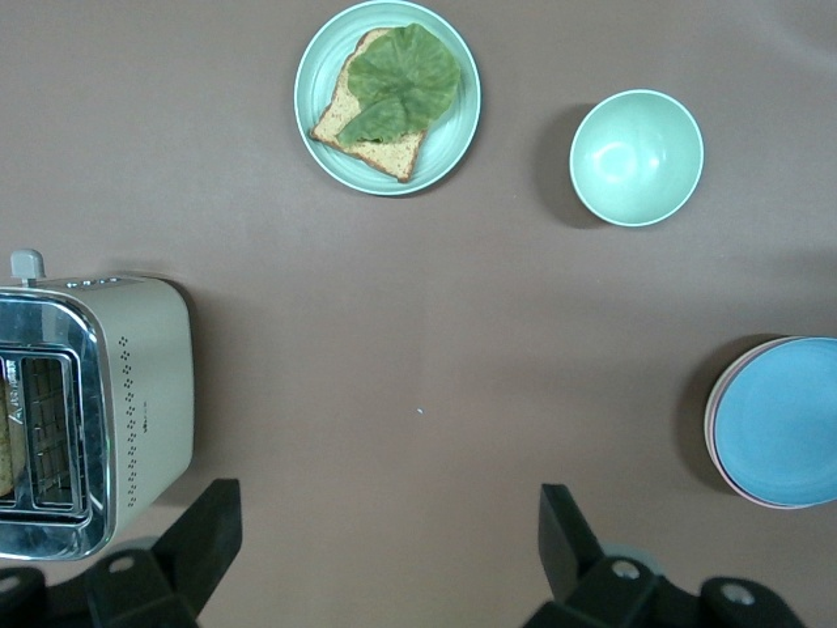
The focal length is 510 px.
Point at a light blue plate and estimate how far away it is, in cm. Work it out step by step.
Position in the image: (332, 45)
Opposite edges: (294, 98), (480, 98)
Apparent size = 480 - 294 = 186 px
Real size ≈ 19.9 cm
Depth = focal length × real size / apparent size = 510 × 19.9 / 186 = 54.6 cm
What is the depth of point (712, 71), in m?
0.546
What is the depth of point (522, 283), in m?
0.585
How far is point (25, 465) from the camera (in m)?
0.455
